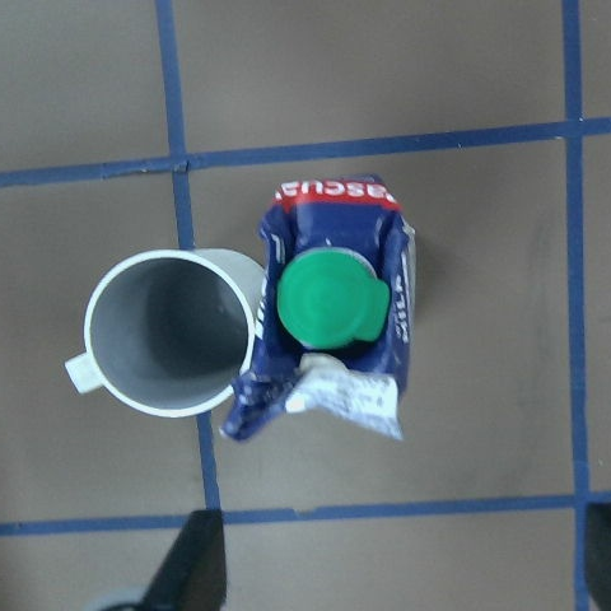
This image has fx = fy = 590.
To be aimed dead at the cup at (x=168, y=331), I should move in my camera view up.
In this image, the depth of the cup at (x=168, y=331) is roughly 37.3 cm.
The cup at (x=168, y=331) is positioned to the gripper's left.
